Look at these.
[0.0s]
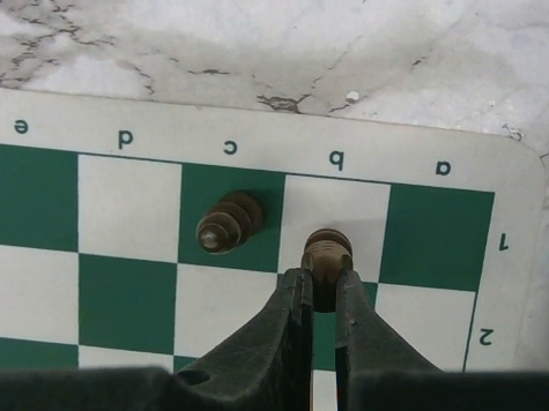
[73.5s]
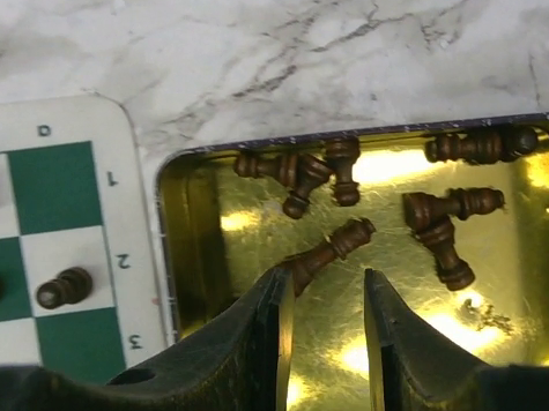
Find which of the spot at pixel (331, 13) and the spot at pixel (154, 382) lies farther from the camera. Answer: The spot at pixel (331, 13) is deeper.
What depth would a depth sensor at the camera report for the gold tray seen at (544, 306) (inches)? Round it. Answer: 9 inches from the camera.
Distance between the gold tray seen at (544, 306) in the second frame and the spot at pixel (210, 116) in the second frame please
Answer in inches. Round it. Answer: 7 inches or so.
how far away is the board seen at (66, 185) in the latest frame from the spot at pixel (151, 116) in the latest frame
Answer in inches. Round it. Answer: About 2 inches, straight-line.
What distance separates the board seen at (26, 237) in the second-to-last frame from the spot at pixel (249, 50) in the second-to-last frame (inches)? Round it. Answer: ~4 inches
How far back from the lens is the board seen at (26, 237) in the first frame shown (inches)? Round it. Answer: It's about 8 inches away.
